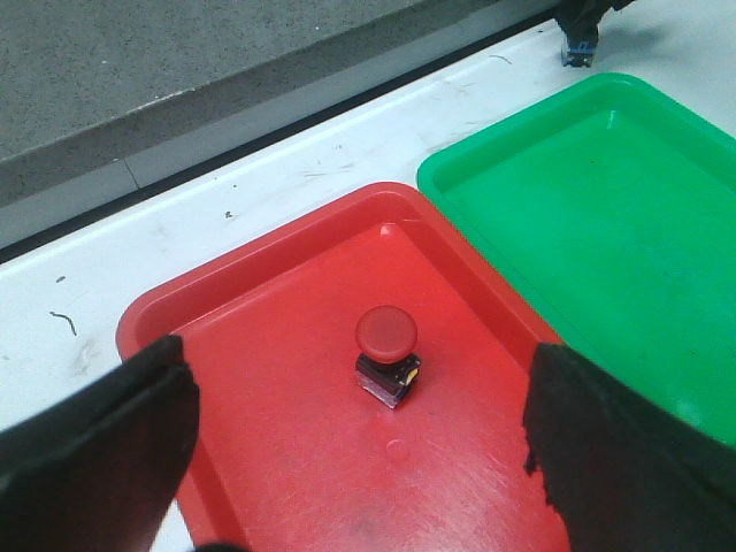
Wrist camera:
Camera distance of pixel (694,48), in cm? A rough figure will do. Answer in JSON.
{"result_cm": 63}

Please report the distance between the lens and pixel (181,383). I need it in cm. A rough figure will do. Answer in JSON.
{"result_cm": 10}

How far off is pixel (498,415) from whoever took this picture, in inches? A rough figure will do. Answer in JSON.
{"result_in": 15}

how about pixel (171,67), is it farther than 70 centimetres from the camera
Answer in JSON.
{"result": false}

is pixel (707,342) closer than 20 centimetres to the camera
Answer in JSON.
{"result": false}

